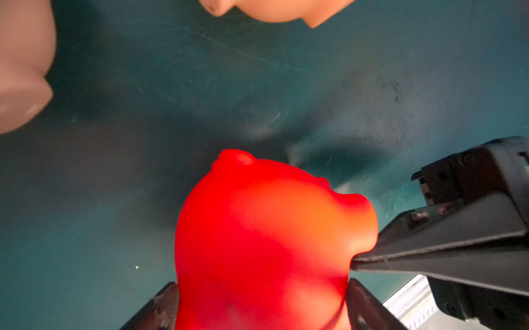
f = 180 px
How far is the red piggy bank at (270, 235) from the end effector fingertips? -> The gap is 24 mm.
